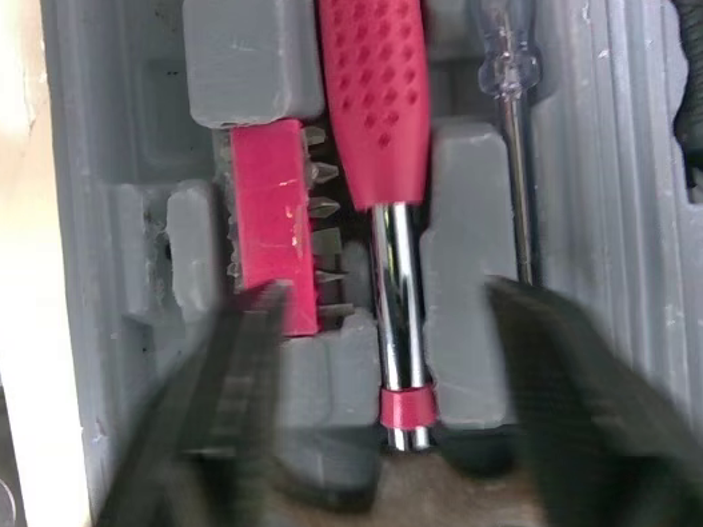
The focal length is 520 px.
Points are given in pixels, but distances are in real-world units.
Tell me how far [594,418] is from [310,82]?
0.084 m

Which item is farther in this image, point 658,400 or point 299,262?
point 299,262

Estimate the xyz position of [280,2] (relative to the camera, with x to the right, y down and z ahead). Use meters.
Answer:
(-0.015, -0.054, 0.108)

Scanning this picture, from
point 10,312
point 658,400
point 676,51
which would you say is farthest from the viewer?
point 10,312

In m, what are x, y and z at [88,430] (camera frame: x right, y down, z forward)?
(-0.060, 0.038, 0.117)

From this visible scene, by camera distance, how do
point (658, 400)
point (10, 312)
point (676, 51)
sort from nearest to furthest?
point (658, 400)
point (676, 51)
point (10, 312)

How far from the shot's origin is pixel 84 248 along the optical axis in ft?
0.366

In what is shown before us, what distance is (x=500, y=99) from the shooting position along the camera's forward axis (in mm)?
112

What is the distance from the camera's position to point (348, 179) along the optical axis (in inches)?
4.47

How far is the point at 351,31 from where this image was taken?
0.357ft

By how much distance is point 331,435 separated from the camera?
4.67 inches

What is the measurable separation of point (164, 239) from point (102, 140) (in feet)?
0.083

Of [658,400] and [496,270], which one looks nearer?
[658,400]

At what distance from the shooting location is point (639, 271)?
0.108m

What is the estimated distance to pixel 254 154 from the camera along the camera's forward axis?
0.364 ft

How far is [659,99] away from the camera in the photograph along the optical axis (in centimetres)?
10.5

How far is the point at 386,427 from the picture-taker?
0.384 ft

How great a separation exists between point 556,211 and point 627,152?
0.018 metres

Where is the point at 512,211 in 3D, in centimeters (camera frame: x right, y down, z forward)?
(3.4, -1.1, 11.3)

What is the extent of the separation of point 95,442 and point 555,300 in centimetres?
10.2

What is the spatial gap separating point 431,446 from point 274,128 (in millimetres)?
77

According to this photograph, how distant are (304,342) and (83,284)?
0.166ft

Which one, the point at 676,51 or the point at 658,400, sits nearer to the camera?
the point at 658,400
